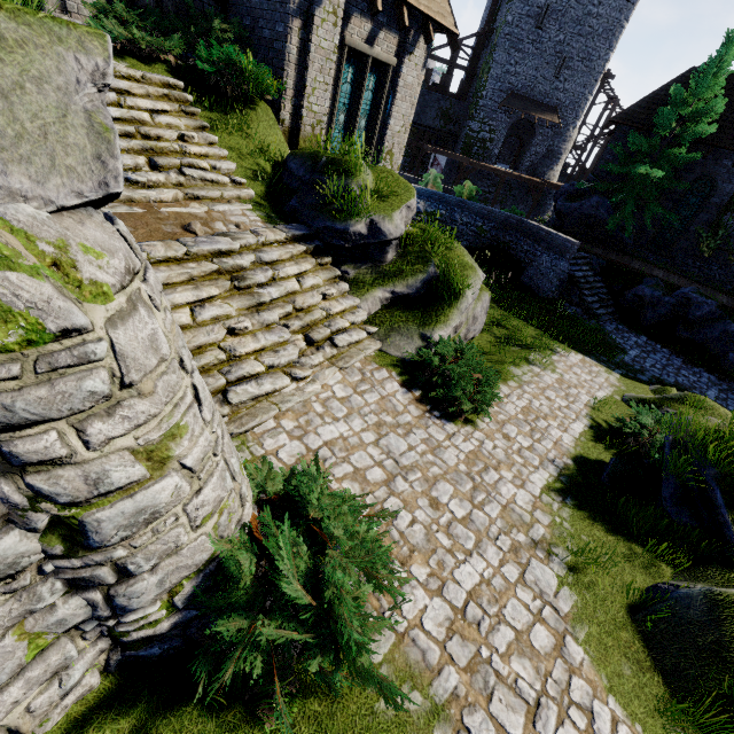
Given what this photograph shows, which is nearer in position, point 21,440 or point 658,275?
point 21,440

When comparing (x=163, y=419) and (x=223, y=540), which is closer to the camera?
(x=163, y=419)

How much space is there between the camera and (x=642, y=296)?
1702 cm

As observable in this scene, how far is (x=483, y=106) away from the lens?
108 ft

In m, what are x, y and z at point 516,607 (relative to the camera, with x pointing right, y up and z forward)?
(1.85, -2.97, 4.53)

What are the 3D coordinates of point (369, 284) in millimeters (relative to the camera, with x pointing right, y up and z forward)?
(67, 1908, 8539)

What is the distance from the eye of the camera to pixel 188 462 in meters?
2.67

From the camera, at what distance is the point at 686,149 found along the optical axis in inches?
709

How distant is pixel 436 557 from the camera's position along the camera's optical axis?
4.76 m

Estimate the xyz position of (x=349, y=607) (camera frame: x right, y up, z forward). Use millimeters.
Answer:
(-145, -1955, 2986)

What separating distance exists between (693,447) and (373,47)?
1342 centimetres

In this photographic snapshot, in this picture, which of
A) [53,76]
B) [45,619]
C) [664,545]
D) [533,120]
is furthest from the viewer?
[533,120]

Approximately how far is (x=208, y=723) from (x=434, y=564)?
9.04 ft

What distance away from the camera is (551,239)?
1742 centimetres

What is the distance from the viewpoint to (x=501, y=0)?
31328 millimetres

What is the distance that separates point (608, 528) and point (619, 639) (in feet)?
6.38

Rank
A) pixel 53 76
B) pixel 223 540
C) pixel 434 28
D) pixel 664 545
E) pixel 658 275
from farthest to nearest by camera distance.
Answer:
pixel 658 275, pixel 434 28, pixel 664 545, pixel 223 540, pixel 53 76

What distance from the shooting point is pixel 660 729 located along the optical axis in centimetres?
392

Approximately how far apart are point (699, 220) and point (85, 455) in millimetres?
28312

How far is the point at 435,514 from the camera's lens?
534cm

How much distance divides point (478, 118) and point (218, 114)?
3262 centimetres

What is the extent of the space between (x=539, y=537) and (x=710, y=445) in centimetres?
341

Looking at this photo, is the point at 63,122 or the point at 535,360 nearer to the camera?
the point at 63,122
